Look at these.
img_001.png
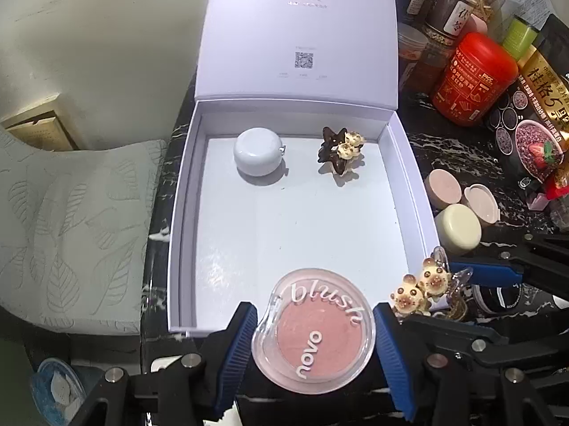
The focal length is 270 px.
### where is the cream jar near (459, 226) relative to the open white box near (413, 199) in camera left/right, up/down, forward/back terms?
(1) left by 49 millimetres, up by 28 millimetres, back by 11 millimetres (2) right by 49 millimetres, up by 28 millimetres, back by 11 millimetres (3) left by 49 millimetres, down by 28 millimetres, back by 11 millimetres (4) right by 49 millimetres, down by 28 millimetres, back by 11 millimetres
(4)

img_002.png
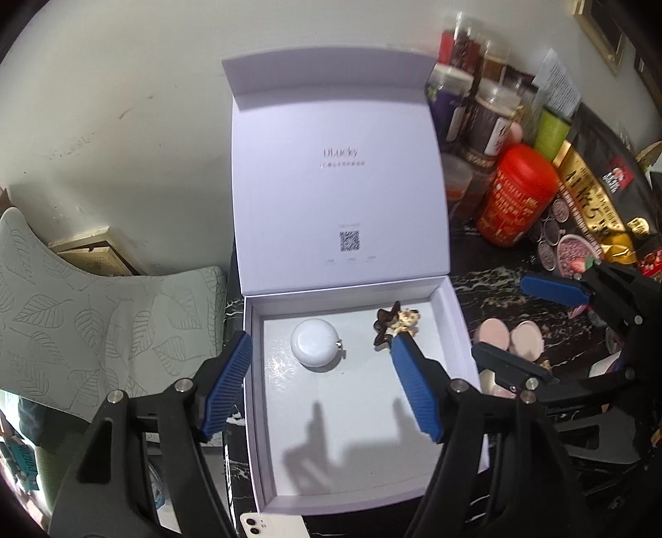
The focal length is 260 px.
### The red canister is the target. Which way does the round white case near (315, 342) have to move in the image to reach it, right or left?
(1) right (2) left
(1)

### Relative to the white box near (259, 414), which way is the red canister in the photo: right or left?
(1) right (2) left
(1)

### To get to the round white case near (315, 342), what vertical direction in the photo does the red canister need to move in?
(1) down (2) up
(1)

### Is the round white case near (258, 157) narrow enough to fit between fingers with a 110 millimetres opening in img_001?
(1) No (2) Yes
(2)

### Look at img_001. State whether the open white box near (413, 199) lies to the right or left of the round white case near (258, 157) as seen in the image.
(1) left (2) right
(2)

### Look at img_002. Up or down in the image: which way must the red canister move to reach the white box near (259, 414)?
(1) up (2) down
(2)

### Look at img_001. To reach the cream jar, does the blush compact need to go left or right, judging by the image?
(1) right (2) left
(1)

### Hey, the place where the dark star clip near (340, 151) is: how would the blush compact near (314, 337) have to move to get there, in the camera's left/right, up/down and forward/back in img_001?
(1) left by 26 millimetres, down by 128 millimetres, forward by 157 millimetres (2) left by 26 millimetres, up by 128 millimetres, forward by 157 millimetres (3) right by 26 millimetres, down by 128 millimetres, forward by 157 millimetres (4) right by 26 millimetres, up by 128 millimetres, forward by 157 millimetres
(4)

